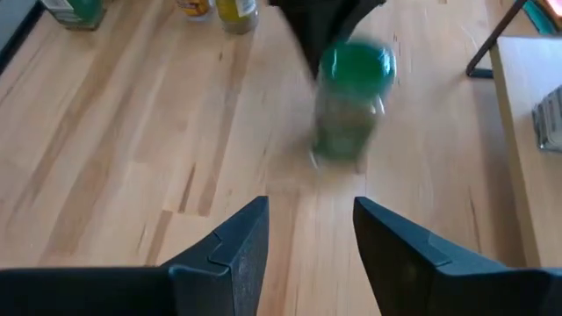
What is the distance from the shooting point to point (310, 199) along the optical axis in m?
0.247

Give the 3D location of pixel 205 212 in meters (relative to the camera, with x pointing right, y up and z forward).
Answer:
(-0.069, -0.046, 0.245)

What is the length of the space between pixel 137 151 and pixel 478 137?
321 mm

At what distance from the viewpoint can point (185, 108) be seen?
28.9 centimetres

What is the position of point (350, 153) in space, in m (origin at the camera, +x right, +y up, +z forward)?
(0.056, 0.005, 0.247)

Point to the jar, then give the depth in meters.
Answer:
(352, 96), 0.179 meters

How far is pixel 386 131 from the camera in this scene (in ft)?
0.886

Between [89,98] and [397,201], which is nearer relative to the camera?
[397,201]

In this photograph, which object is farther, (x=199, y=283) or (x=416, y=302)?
(x=416, y=302)

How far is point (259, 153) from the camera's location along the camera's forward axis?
266mm

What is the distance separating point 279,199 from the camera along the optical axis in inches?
9.75

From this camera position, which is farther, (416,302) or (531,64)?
(531,64)

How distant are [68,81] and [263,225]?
1.104ft

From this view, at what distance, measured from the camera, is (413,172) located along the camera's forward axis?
0.253 metres

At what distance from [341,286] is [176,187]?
0.163 metres

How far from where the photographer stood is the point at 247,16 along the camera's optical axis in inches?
12.23

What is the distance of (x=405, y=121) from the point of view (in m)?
0.273

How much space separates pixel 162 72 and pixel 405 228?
1.010ft
